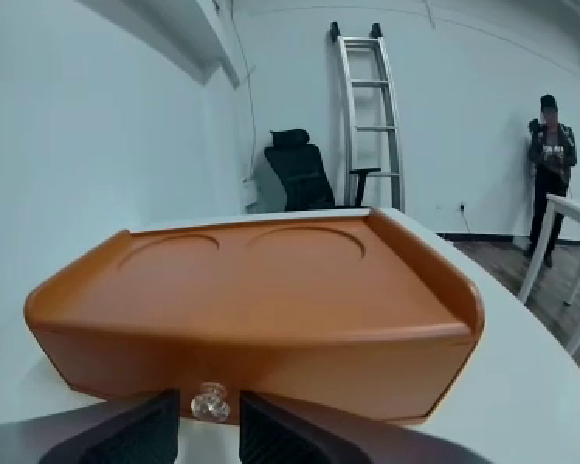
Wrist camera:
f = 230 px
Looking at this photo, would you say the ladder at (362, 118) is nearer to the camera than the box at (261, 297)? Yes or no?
No
